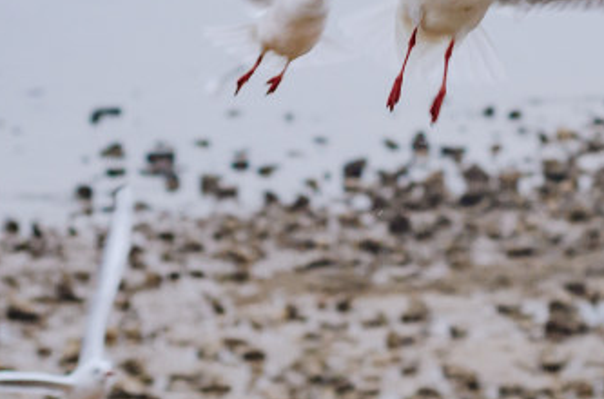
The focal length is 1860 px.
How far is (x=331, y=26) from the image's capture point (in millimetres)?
5130

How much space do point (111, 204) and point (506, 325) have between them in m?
6.16

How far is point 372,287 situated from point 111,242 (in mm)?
9976

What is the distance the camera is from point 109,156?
25894mm

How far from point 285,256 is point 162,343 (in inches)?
112

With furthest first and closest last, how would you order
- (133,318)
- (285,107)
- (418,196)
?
(285,107) > (418,196) > (133,318)

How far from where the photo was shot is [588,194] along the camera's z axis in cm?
2246

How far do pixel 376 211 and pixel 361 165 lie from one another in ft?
5.56

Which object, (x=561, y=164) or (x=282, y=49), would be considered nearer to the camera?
(x=282, y=49)

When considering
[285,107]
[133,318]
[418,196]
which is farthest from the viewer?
[285,107]

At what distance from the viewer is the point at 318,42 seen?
4.95 m

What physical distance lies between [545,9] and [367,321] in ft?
47.3

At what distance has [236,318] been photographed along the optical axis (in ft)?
61.7

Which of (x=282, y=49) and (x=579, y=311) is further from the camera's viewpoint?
(x=579, y=311)

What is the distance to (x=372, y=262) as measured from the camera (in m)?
20.5

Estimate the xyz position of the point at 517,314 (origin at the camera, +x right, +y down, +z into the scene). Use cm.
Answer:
(221, 118, 1898)

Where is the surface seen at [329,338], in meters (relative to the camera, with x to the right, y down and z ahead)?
(0.27, 1.36, 18.27)

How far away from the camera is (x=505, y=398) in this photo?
657 inches

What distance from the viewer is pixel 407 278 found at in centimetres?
2005

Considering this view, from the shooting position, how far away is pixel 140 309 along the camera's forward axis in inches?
754

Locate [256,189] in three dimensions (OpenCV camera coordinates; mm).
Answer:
(-562, -126, 23260)

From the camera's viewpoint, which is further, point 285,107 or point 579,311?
point 285,107

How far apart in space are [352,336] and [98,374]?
25.1 feet
